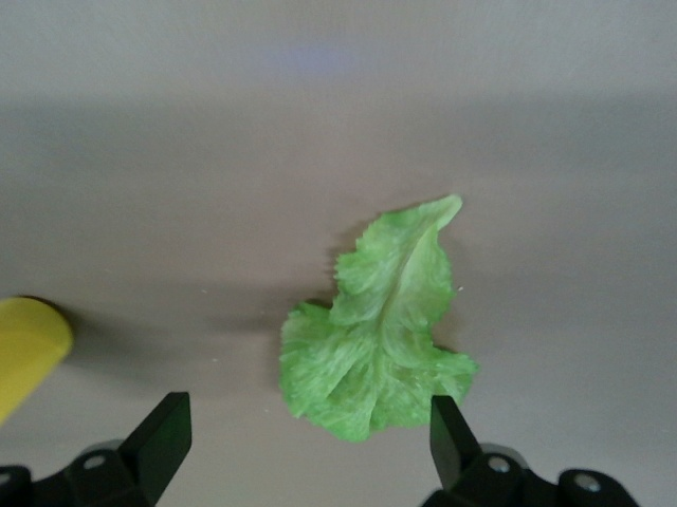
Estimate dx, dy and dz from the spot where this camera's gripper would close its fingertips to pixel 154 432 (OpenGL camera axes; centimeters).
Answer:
(-4.5, 0.7, 4.3)

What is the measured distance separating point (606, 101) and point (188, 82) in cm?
19.1

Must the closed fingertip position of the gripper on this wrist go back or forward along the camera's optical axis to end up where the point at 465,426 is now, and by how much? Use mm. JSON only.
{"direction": "back", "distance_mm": 39}

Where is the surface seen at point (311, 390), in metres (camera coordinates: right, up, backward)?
(-0.017, -0.078, -0.236)

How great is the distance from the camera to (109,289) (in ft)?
0.764

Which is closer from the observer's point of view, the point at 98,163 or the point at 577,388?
the point at 98,163

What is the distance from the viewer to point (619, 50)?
177mm

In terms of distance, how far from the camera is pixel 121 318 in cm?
24.2

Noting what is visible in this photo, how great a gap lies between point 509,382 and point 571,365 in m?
0.040

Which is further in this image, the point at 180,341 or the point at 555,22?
the point at 180,341

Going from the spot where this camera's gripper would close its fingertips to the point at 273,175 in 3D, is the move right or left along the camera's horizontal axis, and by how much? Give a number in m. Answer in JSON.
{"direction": "left", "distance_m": 0.023}

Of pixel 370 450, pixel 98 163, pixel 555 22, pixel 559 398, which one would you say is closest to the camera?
pixel 555 22

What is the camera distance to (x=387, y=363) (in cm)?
24.6

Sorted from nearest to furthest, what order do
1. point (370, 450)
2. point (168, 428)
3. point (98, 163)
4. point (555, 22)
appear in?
1. point (168, 428)
2. point (555, 22)
3. point (98, 163)
4. point (370, 450)

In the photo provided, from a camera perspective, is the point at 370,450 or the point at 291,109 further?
the point at 370,450

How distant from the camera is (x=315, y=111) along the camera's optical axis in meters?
0.189

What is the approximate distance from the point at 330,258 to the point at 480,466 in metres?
0.138

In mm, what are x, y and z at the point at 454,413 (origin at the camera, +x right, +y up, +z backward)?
(36, -51, -131)

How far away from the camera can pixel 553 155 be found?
0.198 meters

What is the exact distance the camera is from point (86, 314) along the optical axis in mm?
240

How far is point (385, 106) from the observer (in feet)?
0.617

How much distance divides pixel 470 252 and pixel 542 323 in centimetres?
6.8

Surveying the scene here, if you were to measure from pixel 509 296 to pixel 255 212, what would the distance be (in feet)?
0.490

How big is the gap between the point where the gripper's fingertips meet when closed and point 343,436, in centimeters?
11.2

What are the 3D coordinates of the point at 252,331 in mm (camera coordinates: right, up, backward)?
(-53, -46, -246)

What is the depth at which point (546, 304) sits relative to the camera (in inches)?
9.30

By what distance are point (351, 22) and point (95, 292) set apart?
7.81 inches
